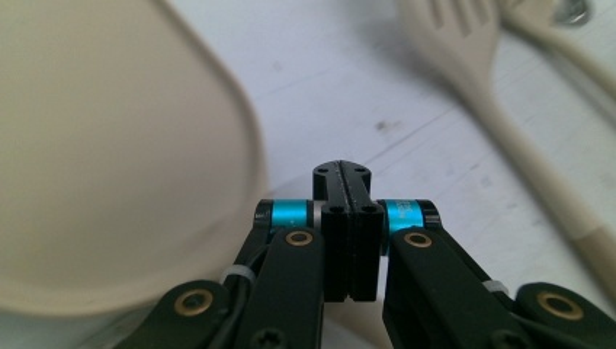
How far away from the viewer does the spatula blade @ (462, 47) sit?
16.7 centimeters
Kindly provide the distance between pixel (143, 262) and the spatula blade @ (462, 47).
17.9 centimeters
Estimate how far from the lens pixel (416, 34) is.
16.3 centimeters
Find the real distance, not the image one, between pixel (286, 44) and pixel (71, 125).
10.1 centimeters
So how far away from us is pixel (481, 99) in this picture?
17.5 centimeters
delta depth pixel (275, 32) vs pixel (278, 247)?
9.8 centimeters
